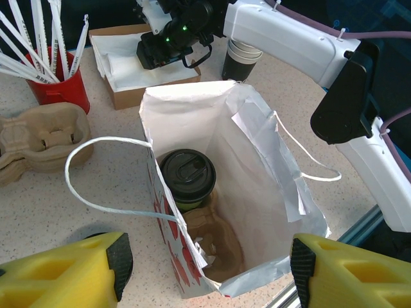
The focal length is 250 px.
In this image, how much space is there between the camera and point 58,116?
43.5cm

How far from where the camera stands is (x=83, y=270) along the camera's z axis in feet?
0.207

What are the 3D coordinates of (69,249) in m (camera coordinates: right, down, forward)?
(-0.041, 0.029, 0.075)

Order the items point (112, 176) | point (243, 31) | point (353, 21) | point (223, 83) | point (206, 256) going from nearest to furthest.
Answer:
1. point (223, 83)
2. point (243, 31)
3. point (206, 256)
4. point (112, 176)
5. point (353, 21)

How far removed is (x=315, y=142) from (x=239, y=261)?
377 millimetres

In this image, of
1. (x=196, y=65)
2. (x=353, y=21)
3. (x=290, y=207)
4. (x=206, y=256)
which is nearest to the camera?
(x=290, y=207)

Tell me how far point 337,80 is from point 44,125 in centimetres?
46.7

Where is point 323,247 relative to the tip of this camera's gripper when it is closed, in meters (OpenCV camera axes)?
(0.035, -0.005, -0.016)

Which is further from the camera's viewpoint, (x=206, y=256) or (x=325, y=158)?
(x=325, y=158)

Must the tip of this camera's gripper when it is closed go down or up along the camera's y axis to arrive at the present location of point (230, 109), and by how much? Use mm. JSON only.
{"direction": "up", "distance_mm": 93}

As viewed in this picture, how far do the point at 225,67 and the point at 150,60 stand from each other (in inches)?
8.01

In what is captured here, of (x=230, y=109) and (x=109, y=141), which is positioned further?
(x=109, y=141)

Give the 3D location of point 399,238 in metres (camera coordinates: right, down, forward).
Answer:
(0.339, 0.149, 0.433)

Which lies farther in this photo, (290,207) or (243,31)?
(243,31)

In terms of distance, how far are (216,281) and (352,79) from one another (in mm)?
337

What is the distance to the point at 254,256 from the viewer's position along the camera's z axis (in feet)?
1.255

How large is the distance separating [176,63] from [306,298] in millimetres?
601

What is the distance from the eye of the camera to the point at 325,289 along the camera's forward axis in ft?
0.217

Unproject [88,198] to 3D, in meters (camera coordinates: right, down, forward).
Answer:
(-0.212, 0.081, 0.449)

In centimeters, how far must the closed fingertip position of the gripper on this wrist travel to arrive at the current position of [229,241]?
34.9

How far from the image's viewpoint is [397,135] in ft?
2.258

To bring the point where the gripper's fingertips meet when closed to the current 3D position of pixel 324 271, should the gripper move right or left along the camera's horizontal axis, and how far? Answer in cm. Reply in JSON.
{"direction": "right", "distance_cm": 3.1}

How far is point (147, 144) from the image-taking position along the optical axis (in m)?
0.229

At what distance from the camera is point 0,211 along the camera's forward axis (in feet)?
1.345

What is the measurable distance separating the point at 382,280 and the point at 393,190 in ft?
1.304

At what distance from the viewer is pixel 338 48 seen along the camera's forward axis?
1.010 feet

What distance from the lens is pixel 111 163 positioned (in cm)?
49.2
